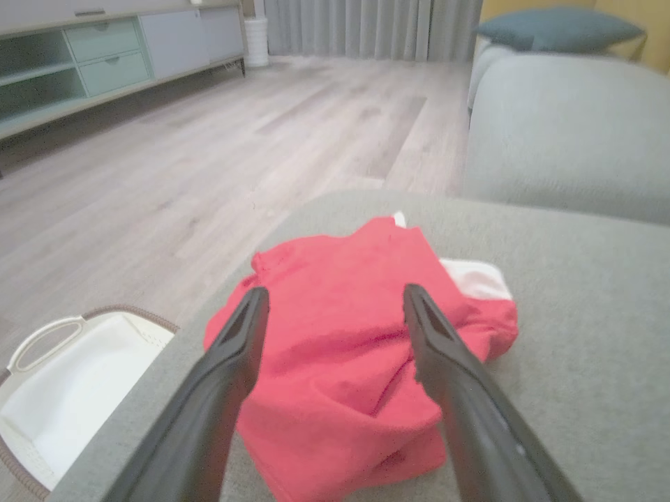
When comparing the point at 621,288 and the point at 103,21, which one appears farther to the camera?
the point at 103,21

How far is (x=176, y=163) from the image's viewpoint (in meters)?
1.41

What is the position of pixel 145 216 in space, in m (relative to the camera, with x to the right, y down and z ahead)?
(-0.602, -0.110, 1.076)

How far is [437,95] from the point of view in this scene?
85.59 inches

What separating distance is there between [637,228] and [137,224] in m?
1.15

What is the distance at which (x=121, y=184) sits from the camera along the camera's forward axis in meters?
1.27

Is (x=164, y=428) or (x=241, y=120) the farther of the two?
(x=241, y=120)

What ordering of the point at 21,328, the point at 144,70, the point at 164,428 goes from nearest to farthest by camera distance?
the point at 164,428
the point at 21,328
the point at 144,70

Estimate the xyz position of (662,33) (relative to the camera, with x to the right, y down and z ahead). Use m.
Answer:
(1.192, -0.795, 1.195)

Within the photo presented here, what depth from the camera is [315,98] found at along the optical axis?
2185mm

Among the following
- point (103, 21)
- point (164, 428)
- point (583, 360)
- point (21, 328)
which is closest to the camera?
point (164, 428)

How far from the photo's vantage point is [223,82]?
2636 millimetres

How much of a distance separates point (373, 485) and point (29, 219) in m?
1.40

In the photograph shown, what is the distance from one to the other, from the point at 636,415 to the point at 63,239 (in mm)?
1266

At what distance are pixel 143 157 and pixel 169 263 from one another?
835 mm

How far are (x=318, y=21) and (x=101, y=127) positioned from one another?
2.51m

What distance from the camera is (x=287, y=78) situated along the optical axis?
2.68 m

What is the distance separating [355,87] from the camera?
2.41m

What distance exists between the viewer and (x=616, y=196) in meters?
0.46

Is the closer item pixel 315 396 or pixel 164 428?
pixel 164 428

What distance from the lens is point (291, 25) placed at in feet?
11.50

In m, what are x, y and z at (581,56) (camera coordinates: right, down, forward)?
(0.882, -0.701, 1.211)

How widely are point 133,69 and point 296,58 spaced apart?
6.465 ft
